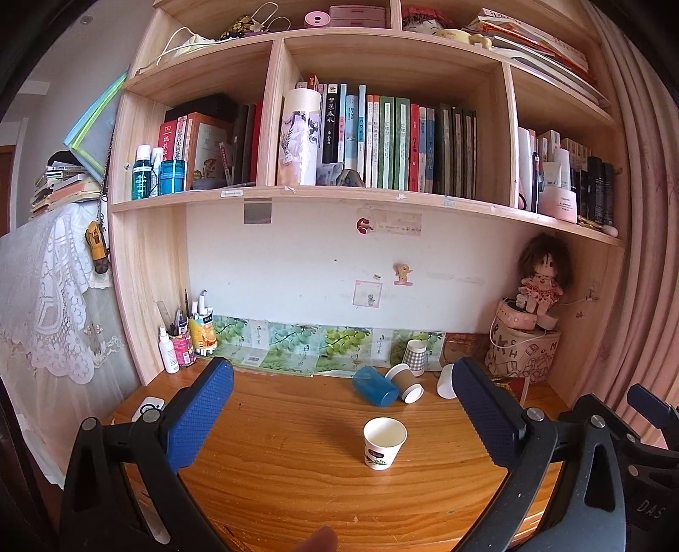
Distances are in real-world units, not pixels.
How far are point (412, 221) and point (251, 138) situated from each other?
1.419ft

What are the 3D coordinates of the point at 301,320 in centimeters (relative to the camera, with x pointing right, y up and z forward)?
(-11.2, -10.5, 73.3)

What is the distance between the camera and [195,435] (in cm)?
7.0

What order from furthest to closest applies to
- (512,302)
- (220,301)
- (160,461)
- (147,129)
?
(220,301) → (512,302) → (147,129) → (160,461)

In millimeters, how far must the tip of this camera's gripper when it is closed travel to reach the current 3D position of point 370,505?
363

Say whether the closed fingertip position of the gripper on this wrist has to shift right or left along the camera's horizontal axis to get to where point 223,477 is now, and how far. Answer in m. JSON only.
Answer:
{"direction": "left", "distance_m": 0.202}

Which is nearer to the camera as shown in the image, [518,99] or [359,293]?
[518,99]

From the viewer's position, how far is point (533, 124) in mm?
430

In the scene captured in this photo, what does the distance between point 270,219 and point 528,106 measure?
0.710 meters

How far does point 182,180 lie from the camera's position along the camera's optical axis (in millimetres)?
480

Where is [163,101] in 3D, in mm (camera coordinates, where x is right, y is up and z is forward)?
(-452, 464, 426)

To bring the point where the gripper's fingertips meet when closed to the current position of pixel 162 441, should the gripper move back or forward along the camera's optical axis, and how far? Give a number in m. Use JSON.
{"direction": "back", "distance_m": 0.075}

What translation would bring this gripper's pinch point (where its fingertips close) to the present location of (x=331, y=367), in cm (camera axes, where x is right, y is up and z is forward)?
(-2.4, -19.8, 56.9)

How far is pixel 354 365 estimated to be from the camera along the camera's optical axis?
0.714m

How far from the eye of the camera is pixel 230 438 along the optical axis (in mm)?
418

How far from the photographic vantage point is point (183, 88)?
0.393 metres

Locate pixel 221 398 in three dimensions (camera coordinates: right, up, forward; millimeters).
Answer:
(-50, -48, 94)

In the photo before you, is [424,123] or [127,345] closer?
[424,123]

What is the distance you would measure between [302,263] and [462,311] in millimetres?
470

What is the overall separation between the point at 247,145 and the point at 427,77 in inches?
15.92

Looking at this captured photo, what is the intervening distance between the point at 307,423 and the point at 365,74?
2.432ft

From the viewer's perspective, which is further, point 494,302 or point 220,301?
point 220,301

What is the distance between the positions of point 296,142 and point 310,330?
0.521m

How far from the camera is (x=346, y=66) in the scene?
15.22 inches

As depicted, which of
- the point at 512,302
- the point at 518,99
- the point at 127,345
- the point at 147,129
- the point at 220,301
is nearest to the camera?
the point at 518,99

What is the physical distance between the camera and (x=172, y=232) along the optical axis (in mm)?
618

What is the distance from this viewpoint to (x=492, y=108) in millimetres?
339
